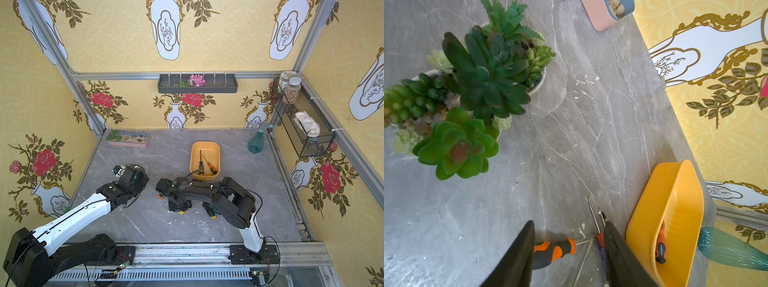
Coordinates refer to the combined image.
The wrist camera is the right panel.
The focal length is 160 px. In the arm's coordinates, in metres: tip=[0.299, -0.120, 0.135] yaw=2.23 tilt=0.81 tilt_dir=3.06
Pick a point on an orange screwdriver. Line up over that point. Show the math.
Orange screwdriver: at (552, 250)
Spot straight below the gripper: (506, 190)
Error right in the picture ~ 0.054 m
Error up in the picture ~ -0.074 m
Picture right, in the arm's axes = (cos(yaw), sin(yaw)) = (cos(2.23), sin(2.23)) = (-0.612, 0.790)
Picture up, in the arm's axes = (-sin(yaw), cos(yaw)) = (-0.790, -0.612)
Move = error right * picture right + error up * picture up = 0.054 * (-0.612, 0.790) + (-0.074) * (-0.790, -0.612) = (0.025, 0.088) m
Target = tip + move = (0.299, -0.120) + (0.025, 0.088) = (0.324, -0.032) m
Distance to move = sqrt(0.025**2 + 0.088**2) = 0.091 m
Lined up before moving (within 0.02 m)? 0.091 >= 0.02, so no
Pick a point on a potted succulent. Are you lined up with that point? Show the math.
Potted succulent: at (474, 86)
Spot straight below the gripper: (506, 190)
Error right in the picture ~ -0.046 m
Error up in the picture ~ 0.093 m
Picture right, in the arm's axes = (cos(yaw), sin(yaw)) = (cos(2.23), sin(2.23)) = (-0.612, 0.790)
Picture up, in the arm's axes = (-sin(yaw), cos(yaw)) = (-0.790, -0.612)
Move = error right * picture right + error up * picture up = -0.046 * (-0.612, 0.790) + 0.093 * (-0.790, -0.612) = (-0.045, -0.093) m
Target = tip + move = (0.299, -0.120) + (-0.045, -0.093) = (0.254, -0.213) m
Distance to move = sqrt((-0.045)**2 + (-0.093)**2) = 0.103 m
Lined up (within 0.02 m)? 0.103 >= 0.02, so no
